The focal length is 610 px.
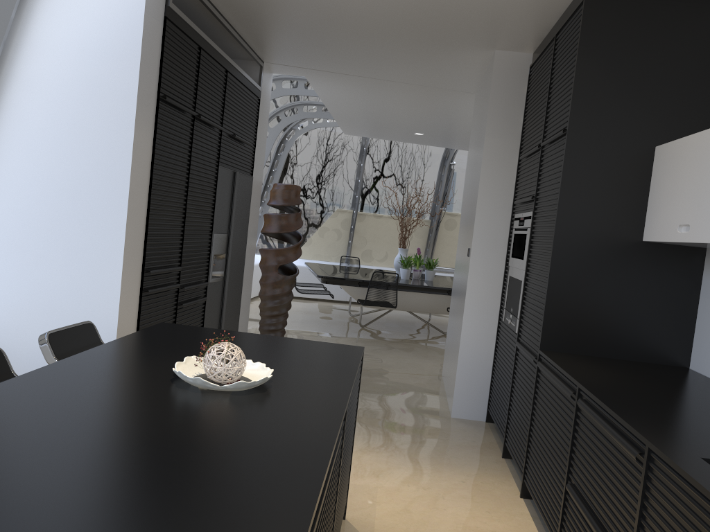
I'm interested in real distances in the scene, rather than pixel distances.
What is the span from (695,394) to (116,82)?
3340mm

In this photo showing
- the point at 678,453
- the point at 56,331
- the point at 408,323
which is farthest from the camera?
the point at 408,323

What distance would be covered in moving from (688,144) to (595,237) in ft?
2.20

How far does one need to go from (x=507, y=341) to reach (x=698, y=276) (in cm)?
139

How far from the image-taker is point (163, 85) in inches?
148

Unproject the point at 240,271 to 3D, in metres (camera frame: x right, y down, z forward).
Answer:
(-1.09, 0.06, 5.88)

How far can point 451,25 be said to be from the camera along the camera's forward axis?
14.1 feet

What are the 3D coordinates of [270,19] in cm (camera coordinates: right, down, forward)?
(-63, -185, 460)

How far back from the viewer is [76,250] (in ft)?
11.6

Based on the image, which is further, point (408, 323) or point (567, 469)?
point (408, 323)

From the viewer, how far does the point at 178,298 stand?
4.41 meters

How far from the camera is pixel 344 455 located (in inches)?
89.8

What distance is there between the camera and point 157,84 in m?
3.68

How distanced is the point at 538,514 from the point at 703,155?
1996mm

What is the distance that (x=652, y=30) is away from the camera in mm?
3301

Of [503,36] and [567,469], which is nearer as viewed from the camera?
[567,469]

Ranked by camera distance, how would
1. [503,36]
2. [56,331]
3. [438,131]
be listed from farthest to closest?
[438,131]
[503,36]
[56,331]

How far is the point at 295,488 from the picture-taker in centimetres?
131

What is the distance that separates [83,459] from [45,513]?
0.81 ft

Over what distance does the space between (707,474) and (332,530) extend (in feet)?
3.72

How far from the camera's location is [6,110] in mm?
3522

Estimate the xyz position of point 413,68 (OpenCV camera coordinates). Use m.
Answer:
(0.53, -1.78, 5.54)

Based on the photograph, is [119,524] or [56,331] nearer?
[119,524]
